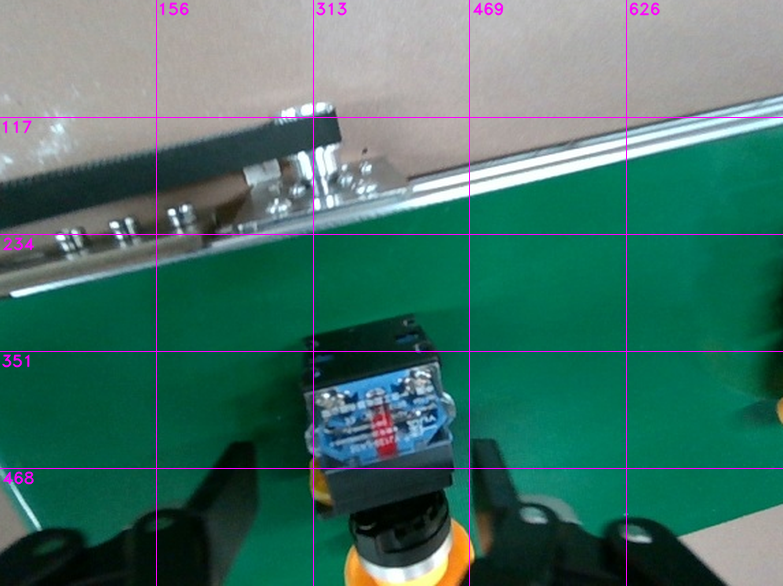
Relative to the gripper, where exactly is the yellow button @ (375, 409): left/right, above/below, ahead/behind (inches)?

0.2 inches right, 1.2 inches up and 1.2 inches back to get there.

